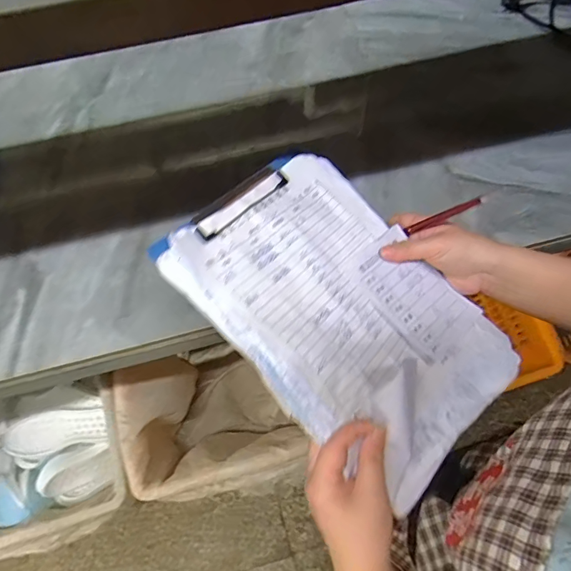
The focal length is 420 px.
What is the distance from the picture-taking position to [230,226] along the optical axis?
15.58 inches

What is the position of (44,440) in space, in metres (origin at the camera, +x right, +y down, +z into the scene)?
(-0.584, 0.374, 1.013)

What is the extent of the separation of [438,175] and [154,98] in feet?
1.689

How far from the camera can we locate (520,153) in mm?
611

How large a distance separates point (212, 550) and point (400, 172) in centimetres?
114.7

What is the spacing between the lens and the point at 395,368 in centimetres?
38.5

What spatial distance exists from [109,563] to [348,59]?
4.676 feet

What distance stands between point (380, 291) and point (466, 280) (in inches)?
3.57

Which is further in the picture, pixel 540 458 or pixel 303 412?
pixel 303 412

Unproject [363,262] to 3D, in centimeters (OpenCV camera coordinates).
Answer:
(7.9, -2.3, 42.4)

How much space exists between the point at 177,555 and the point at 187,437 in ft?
1.137

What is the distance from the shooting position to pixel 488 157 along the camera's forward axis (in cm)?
61.0

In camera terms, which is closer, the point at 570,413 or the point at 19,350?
the point at 570,413

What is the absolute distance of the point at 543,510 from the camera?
0.775 ft

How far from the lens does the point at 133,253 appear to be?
0.541m

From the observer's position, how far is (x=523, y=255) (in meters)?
0.404

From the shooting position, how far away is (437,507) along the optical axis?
0.472 metres

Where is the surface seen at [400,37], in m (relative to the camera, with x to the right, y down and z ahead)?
(0.223, -0.482, 0.815)

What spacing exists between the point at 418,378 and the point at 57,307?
1.433 feet

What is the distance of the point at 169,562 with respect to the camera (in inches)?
46.53

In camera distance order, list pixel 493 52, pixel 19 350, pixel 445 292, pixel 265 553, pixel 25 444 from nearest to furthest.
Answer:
pixel 445 292, pixel 19 350, pixel 493 52, pixel 25 444, pixel 265 553

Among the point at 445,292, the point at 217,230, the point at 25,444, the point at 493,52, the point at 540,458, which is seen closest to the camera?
the point at 540,458

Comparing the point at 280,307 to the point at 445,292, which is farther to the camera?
the point at 445,292
